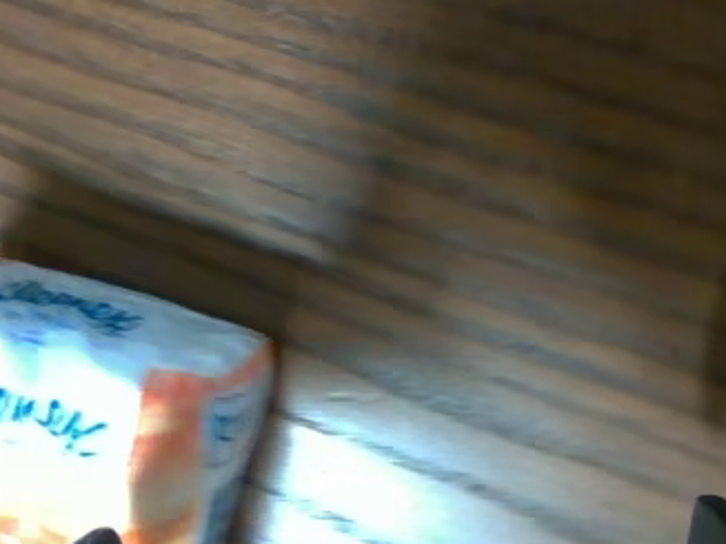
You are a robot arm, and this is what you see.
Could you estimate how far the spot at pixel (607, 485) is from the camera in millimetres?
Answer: I'd say 113 millimeters.
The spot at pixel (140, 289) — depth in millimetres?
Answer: I'd say 124 millimeters.
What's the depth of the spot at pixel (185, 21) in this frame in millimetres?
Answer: Estimated at 112 millimeters.
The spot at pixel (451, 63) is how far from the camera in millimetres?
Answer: That's 105 millimeters.
